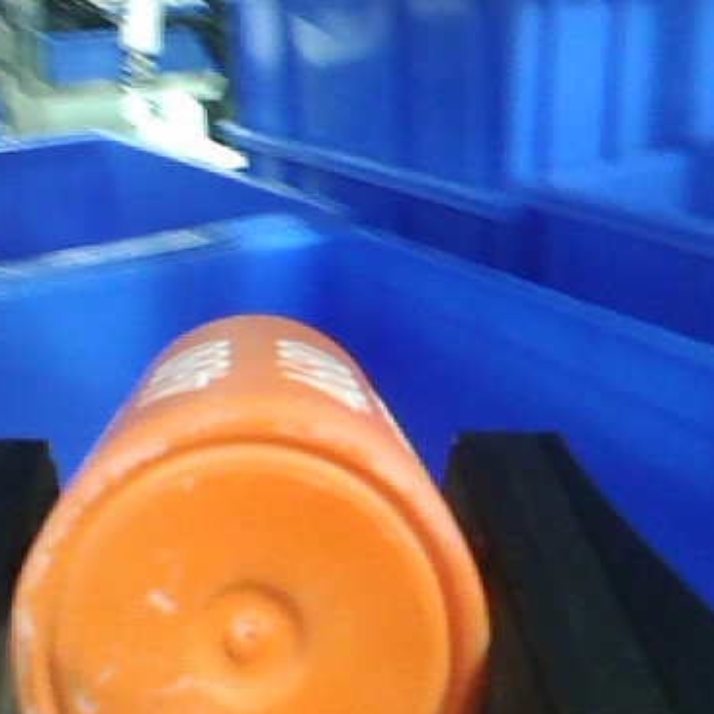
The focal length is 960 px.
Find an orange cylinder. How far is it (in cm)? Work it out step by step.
Pixel: (249, 568)
Opposite edges: (45, 525), (454, 525)
Apparent span = 454 - 45 = 409 px
Actual span ≈ 4.0 cm
Depth = focal length · actual span / apparent span = 960 · 4.0 / 409 = 9.4 cm
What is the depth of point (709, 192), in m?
0.72
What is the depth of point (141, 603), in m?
0.09
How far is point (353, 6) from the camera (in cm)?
80.6
